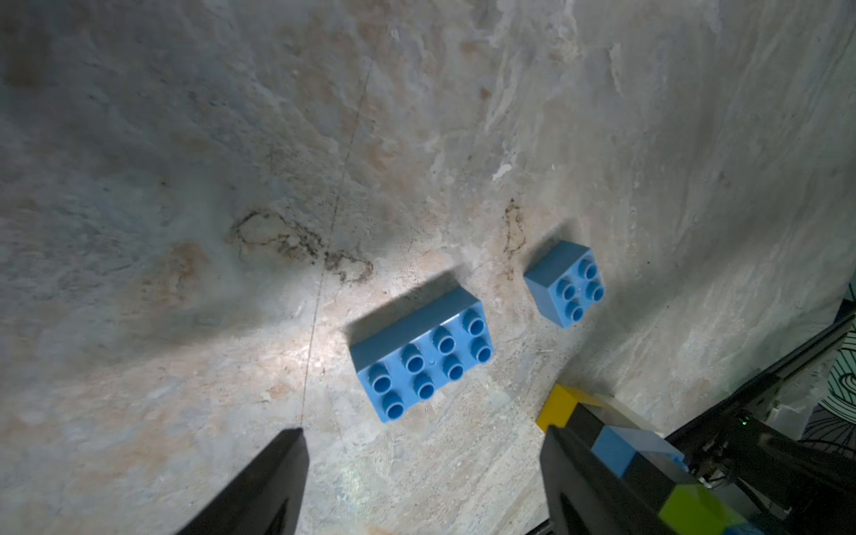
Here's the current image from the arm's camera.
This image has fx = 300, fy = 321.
Input: Sweeping your eyes right to left across the picture, which one do you see second, the long blue brick at pixel x=421, y=354 or the square blue brick at pixel x=565, y=281?
Output: the long blue brick
Input: Which direction, right or left, do you sweep the square blue brick at pixel x=565, y=281 to get it farther from the gripper, as the camera sees it?
Output: right
